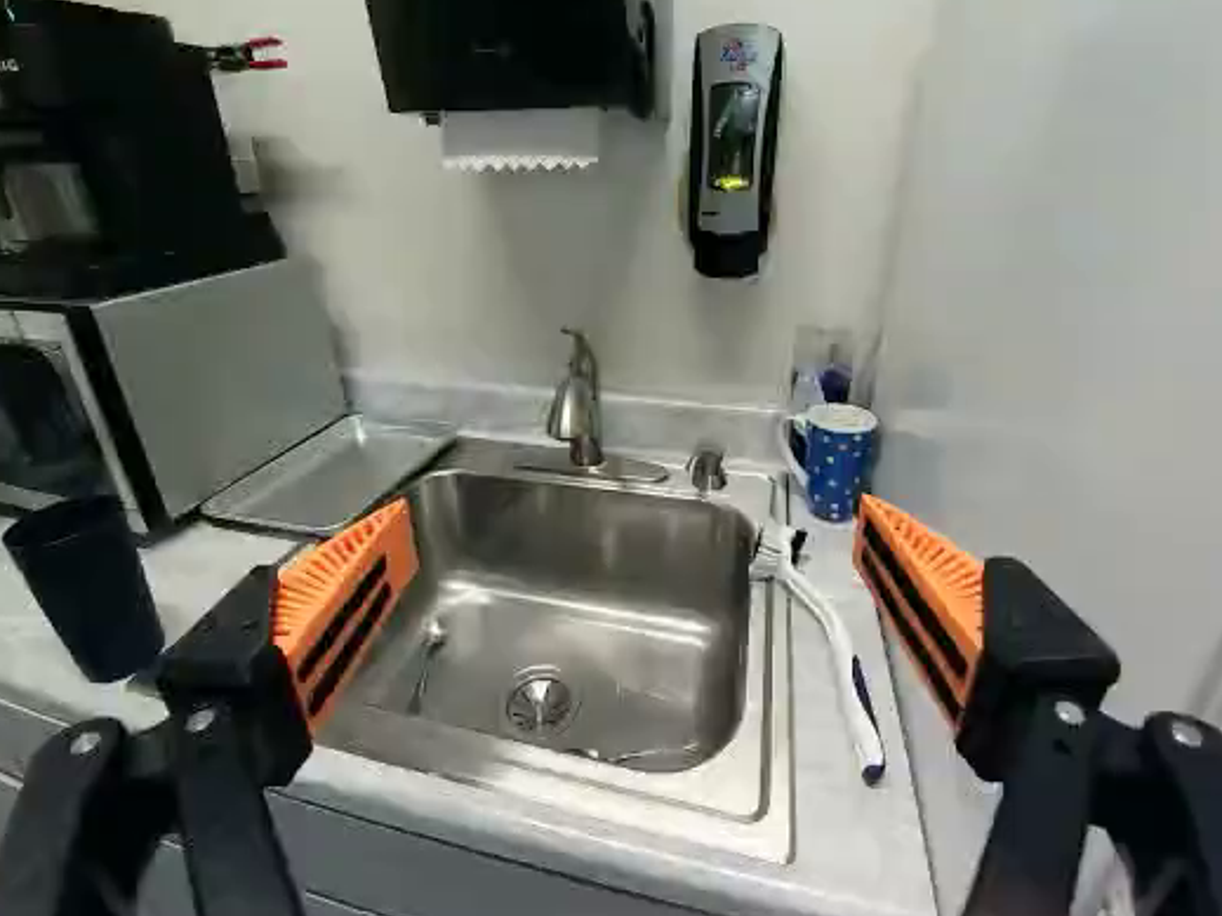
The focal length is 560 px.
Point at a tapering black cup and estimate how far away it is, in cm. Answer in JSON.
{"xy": [85, 589], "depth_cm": 51.6}
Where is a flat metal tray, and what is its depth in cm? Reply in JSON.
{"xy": [335, 472], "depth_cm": 90.8}
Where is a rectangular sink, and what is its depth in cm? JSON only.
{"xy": [582, 599], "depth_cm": 89.9}
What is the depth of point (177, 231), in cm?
74.9
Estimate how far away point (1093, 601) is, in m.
0.237
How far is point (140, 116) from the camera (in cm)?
69.0
